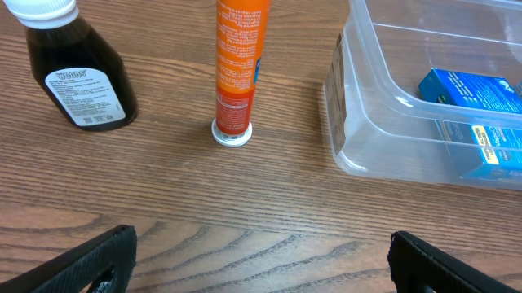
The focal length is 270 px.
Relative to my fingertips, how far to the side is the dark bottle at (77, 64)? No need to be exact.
Best guess: 11cm left.
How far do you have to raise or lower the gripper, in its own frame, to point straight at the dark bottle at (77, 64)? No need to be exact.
You'd move 5cm up.
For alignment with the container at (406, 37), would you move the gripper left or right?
I'm going with right.
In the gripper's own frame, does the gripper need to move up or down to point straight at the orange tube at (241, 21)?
It's up in the gripper's frame.
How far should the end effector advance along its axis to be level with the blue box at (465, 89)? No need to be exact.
About 18cm along the axis.
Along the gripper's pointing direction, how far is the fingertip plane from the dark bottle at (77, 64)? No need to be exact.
Estimated 9cm.
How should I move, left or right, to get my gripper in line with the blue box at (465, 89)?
Right, judging by the image.
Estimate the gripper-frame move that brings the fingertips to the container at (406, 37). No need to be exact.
It's 16cm right, 5cm up and 24cm forward.
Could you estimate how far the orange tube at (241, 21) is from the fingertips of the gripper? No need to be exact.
10cm, roughly.
